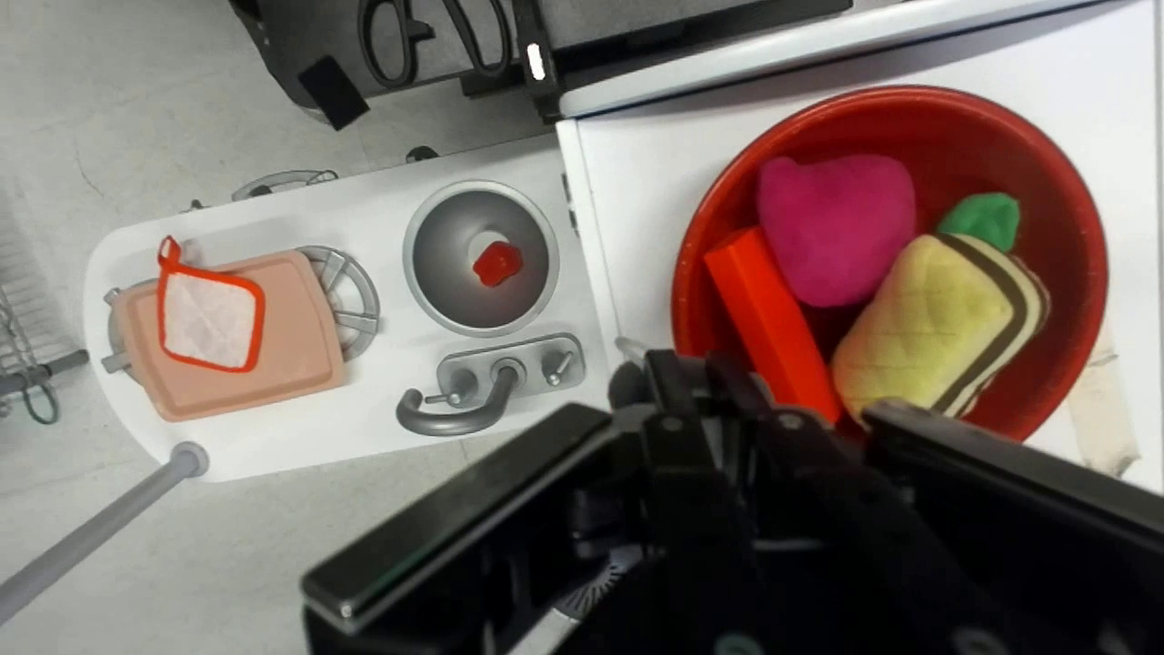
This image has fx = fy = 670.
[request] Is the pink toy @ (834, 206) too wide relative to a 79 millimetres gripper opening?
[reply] no
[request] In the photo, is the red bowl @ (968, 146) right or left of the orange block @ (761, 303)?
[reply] right
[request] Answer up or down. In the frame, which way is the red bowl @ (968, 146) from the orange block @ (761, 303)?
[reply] up
